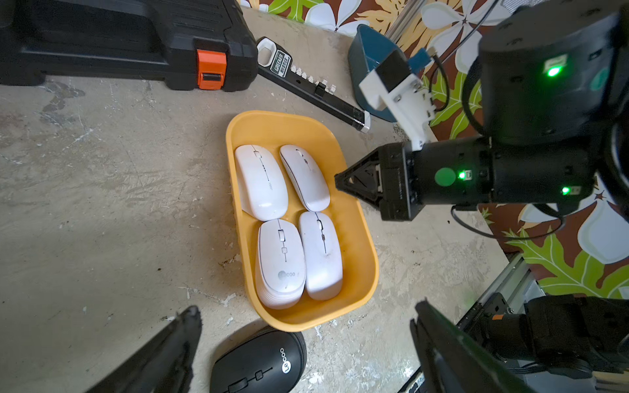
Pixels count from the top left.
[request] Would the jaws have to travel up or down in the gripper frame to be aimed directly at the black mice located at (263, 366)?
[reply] down
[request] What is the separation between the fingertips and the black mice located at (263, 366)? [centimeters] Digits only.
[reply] 16.3
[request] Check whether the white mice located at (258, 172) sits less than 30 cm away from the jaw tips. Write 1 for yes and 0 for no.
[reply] 1
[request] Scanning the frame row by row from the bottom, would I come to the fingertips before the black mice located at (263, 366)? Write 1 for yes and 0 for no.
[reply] 0
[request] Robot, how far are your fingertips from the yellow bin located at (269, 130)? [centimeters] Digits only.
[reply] 26.6
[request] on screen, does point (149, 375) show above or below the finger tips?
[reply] below
